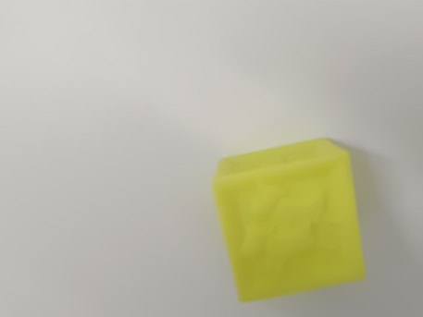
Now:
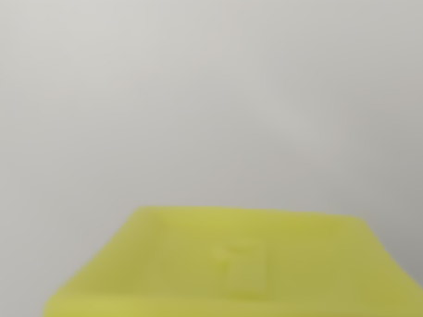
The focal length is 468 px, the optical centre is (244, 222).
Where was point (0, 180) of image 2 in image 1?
out of view
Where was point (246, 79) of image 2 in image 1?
[260, 78]
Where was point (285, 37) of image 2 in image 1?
[297, 13]
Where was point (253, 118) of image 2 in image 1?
[279, 125]
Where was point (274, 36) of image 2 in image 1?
[283, 16]
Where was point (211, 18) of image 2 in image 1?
[199, 14]
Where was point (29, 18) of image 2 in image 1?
out of view
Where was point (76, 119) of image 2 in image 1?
[68, 179]
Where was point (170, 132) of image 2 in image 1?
[183, 167]
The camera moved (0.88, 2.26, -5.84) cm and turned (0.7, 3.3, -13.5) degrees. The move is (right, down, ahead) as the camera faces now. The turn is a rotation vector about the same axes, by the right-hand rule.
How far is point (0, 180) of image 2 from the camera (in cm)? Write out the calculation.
Match in image 1: out of view, so can't triangulate
Depth by eye ≈ 29.5 cm
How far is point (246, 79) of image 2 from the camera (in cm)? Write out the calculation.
Match in image 1: (260, 78)
Lens distortion: small
Without the rotation = (260, 78) rotated by (-0.7, -3.3, 13.5) degrees = (266, 89)
Disparity in x = 266 - 246 = 20 px
Pixels from centre = 266 - 244 = 22 px
Depth = (focal length · move right - pixels from centre · move ahead) / disparity = (468 · 0.88 - 22 · (-5.84)) / 20 = (411.84 - (-128.48)) / 20 = 540.32 / 20 = 27.0 cm
